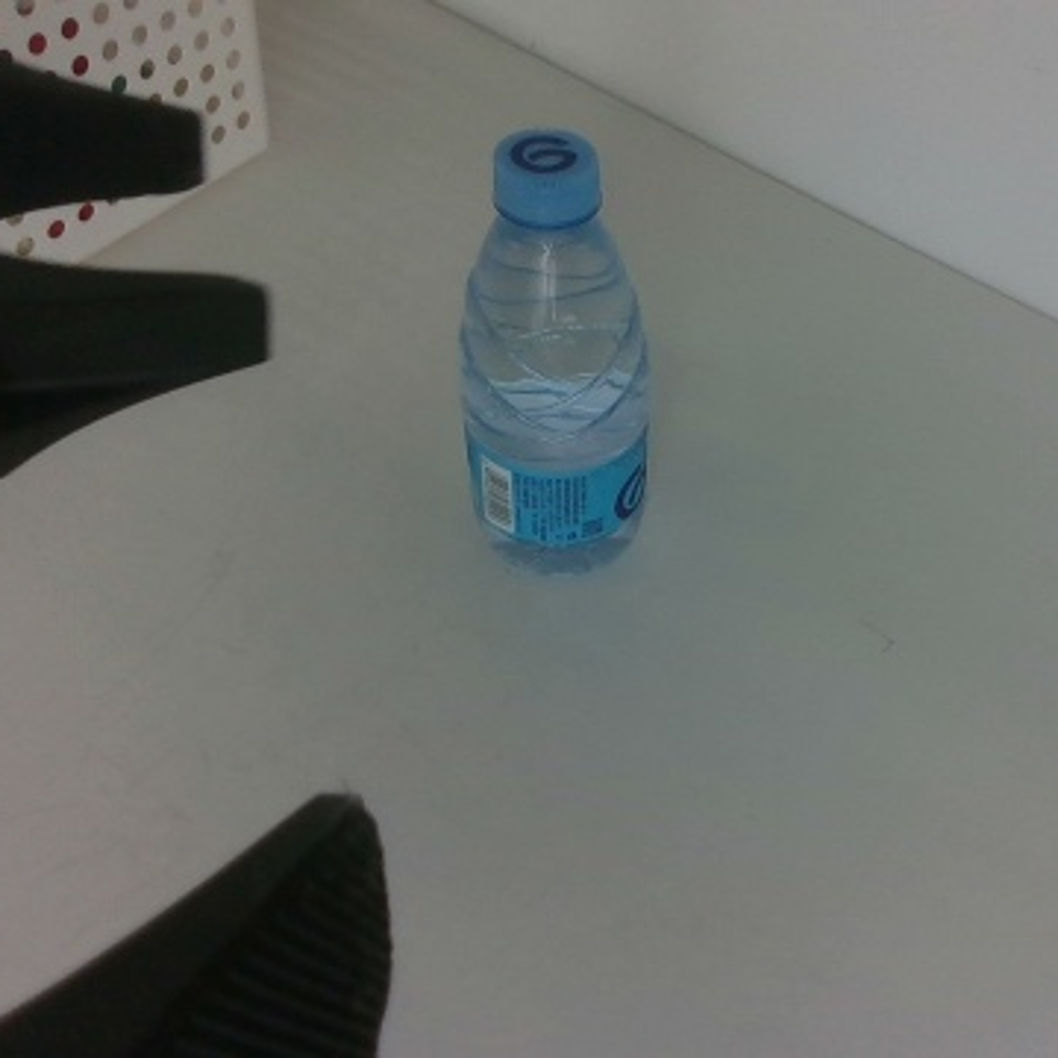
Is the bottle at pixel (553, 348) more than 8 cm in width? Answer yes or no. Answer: no
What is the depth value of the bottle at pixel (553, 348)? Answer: roughly 419 mm
